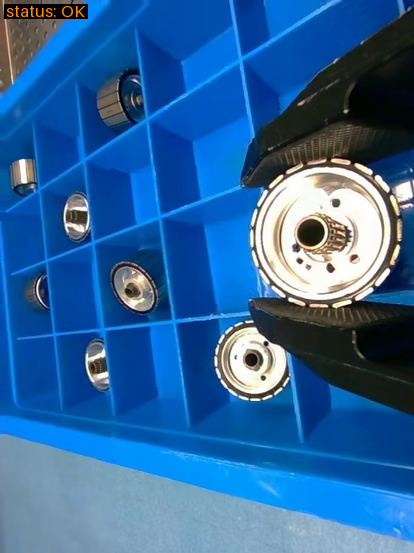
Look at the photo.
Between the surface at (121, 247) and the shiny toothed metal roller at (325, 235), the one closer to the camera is the shiny toothed metal roller at (325, 235).
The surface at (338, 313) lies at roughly 8 centimeters from the camera.
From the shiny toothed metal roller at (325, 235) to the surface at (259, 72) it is 11 centimeters.
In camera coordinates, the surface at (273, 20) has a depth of 18 centimeters.
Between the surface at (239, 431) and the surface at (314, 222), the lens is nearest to the surface at (314, 222).
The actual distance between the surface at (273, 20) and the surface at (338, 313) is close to 17 centimeters.
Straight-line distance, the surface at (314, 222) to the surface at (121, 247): 16 centimeters.
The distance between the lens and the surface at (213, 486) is 14 centimeters.
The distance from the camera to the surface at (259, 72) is 16 centimeters.
